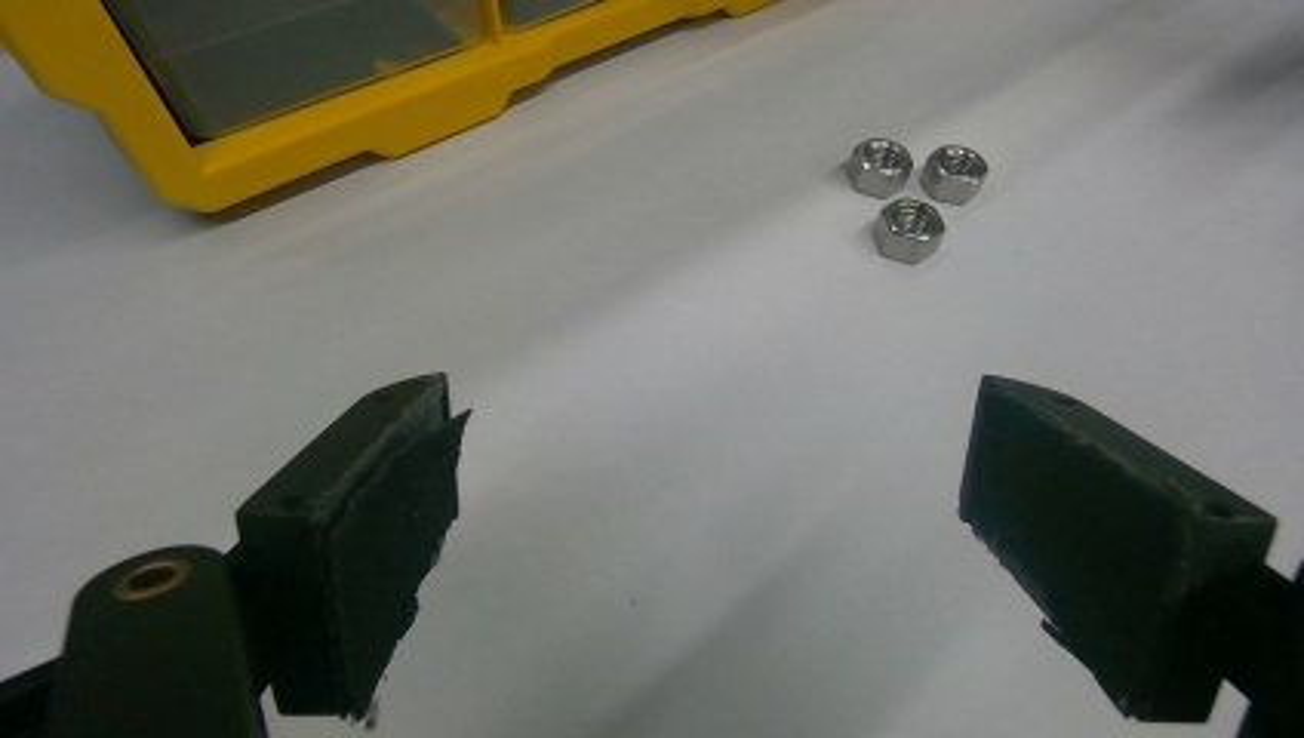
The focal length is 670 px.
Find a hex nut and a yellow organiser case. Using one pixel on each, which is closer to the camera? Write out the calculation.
Hex nut: pixel (951, 176), depth ≈ 25.8 cm
Yellow organiser case: pixel (241, 90), depth ≈ 23.3 cm
Comparison: 23.3 < 25.8
Closer to the camera: yellow organiser case
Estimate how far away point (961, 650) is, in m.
0.165
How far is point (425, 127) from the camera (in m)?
0.269
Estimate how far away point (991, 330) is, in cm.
22.5
